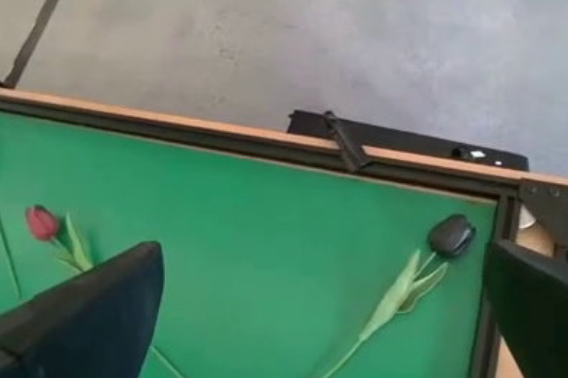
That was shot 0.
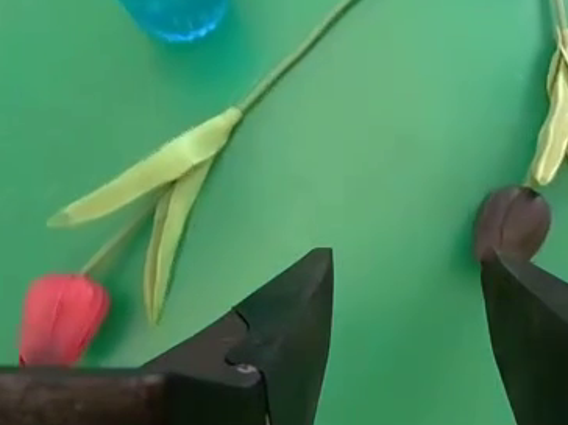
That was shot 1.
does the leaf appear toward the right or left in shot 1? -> left
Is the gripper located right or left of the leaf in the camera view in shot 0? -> left
